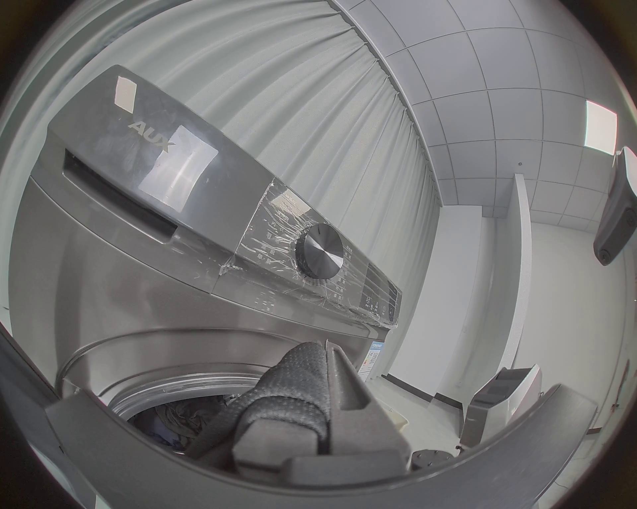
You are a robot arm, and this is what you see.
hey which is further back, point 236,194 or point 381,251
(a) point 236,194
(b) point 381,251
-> b
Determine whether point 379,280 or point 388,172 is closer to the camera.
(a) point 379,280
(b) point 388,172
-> a
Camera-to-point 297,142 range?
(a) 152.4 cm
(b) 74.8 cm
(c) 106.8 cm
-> b
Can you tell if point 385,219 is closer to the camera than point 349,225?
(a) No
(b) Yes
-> a
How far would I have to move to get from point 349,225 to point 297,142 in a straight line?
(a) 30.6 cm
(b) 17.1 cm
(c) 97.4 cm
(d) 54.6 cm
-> d
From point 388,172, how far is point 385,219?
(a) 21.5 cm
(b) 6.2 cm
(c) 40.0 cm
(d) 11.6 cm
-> c
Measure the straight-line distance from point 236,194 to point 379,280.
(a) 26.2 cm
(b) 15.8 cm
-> a
